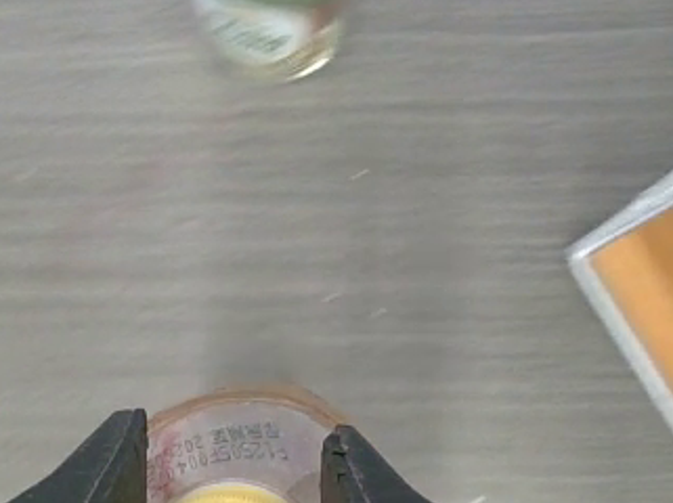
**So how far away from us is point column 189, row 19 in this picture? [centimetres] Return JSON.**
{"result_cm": 39.7}

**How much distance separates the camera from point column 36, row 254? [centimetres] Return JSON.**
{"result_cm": 36.8}

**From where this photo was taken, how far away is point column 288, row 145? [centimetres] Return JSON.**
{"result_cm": 38.3}

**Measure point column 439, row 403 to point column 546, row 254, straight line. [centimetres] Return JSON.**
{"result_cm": 8.1}

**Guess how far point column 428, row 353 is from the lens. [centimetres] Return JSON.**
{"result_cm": 36.1}

